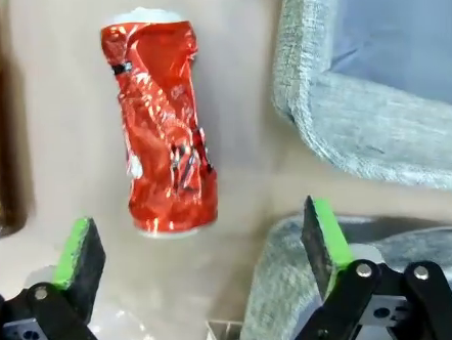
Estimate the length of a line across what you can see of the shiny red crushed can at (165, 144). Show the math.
Actual span ≈ 12.4 cm
Edge pixels: (143, 10), (181, 235)
Apparent span = √((181 − 143)² + (235 − 10)²) = 228 px
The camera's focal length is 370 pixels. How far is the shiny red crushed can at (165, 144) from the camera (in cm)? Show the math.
Depth = focal length × actual span ÷ apparent span = 370 × 12.4 ÷ 228 = 20.1 cm
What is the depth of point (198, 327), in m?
0.259
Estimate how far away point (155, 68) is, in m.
0.200
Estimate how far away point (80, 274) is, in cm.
11.0
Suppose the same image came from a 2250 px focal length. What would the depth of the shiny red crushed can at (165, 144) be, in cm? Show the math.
Depth = focal length × actual span ÷ apparent span = 2250 × 12.4 ÷ 228 = 122.4 cm
